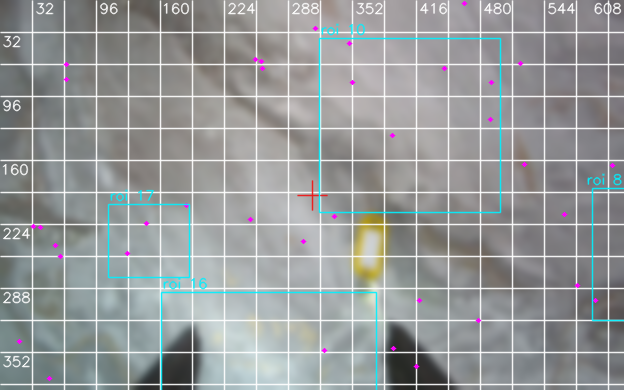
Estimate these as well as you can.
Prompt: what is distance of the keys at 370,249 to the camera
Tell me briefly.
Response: Looks like 9.1 inches.

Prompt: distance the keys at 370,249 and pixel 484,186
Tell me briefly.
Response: The distance is about 4.0 inches.

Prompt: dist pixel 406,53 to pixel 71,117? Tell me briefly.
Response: 13.2 inches or so.

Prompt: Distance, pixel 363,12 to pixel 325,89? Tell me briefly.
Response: Just about 3.0 inches.

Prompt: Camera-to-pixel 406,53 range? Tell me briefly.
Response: Somewhere near 9.7 inches.

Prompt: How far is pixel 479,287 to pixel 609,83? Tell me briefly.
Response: They're about 7.1 inches apart.

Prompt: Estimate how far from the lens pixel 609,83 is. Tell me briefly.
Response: The camera is 9.1 inches from pixel 609,83.

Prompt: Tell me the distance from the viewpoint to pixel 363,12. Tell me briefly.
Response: 9.9 inches from the camera.

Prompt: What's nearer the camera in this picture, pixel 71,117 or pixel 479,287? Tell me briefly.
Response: That would be pixel 479,287.

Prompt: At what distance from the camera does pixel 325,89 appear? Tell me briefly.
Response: 9.7 inches, roughly.

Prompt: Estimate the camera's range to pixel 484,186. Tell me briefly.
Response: Maybe 9.1 inches.

